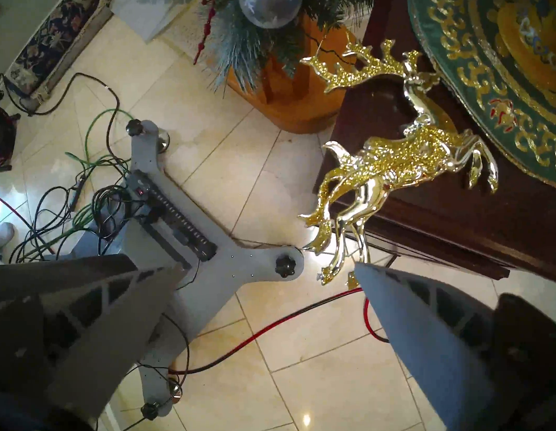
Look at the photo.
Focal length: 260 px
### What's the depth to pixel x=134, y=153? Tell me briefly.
About 81.8 cm from the camera.

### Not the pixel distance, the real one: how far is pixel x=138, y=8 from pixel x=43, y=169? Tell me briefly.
Approximately 121.6 cm.

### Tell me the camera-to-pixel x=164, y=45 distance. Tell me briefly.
It's about 95.2 cm away.

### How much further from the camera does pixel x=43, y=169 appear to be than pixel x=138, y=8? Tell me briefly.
Around 77.7 cm deeper.

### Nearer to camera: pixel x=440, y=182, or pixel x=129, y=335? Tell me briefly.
Pixel x=129, y=335 is closer to the camera.

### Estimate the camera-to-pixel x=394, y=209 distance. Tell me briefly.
15.8 cm.

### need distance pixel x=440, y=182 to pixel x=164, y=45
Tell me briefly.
Just about 121.3 cm.

